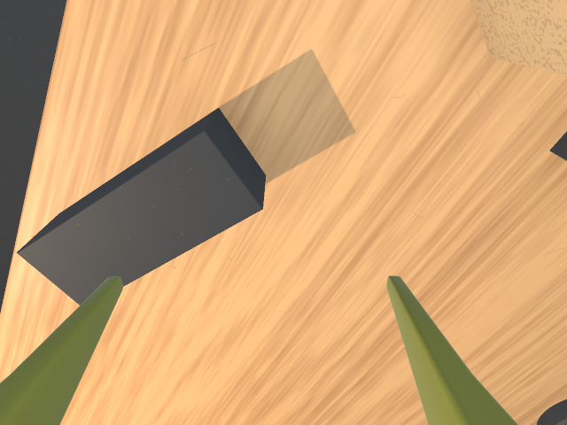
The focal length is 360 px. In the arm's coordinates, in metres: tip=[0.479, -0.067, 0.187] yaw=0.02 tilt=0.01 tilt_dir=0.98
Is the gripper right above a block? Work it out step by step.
Block: at (151, 211)
Spot straight below the gripper: (268, 141)
Offset right in the image ≈ -0.072 m
Offset up in the image ≈ -0.027 m
Image right, in the arm's axes = (cos(yaw), sin(yaw)) = (cos(0.02), sin(0.02)) = (1.000, 0.020)
Image up, in the arm's axes = (-sin(yaw), cos(yaw)) = (-0.020, 1.000)
Move = offset right × image right + offset up × image up = -0.072 × (1.000, 0.020) + (-0.027) × (-0.020, 1.000) = (-0.071, -0.028) m
Goal = tip + move = (0.479, -0.067) + (-0.071, -0.028) = (0.408, -0.095) m
Distance to move = √((-0.071)² + (-0.028)²) = 0.076 m
Lined up (within 0.02 m)? 0.076 ≥ 0.02, so no
